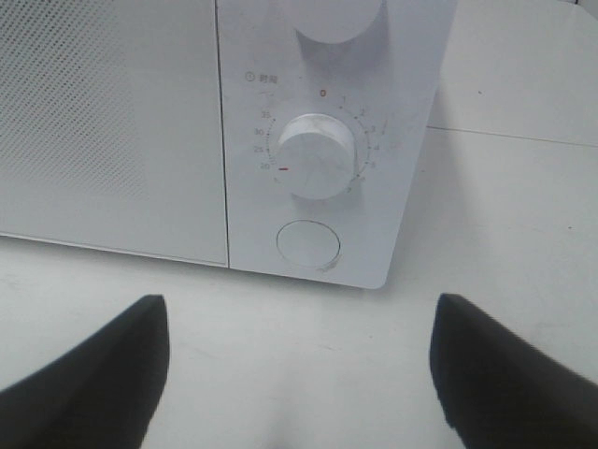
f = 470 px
[INFO] the microwave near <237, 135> left/right of gripper: left
[INFO] the timer knob near <316, 153> offset from gripper (L/R): right: 1 cm
[INFO] the round control near <324, 21> relative to gripper: right: 1 cm; up: 7 cm; forward: 8 cm
[INFO] fingertips → the round button near <308, 243>: 14 cm
[INFO] fingers-to-timer knob near <316, 153> vertical offset, gripper frame: up: 2 cm
